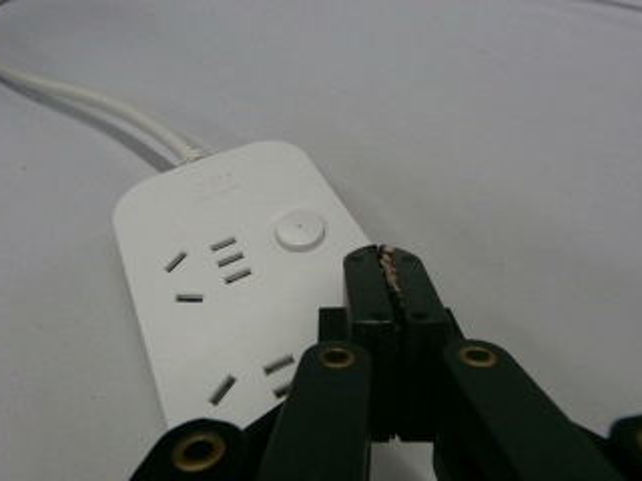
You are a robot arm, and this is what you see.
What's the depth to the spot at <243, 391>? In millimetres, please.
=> 104 millimetres.
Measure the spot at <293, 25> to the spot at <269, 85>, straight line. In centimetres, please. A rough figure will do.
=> 7 centimetres.
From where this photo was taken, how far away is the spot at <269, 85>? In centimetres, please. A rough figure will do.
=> 24 centimetres.
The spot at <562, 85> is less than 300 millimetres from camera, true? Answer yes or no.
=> Yes.
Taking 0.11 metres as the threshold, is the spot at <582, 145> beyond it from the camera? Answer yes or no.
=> Yes.
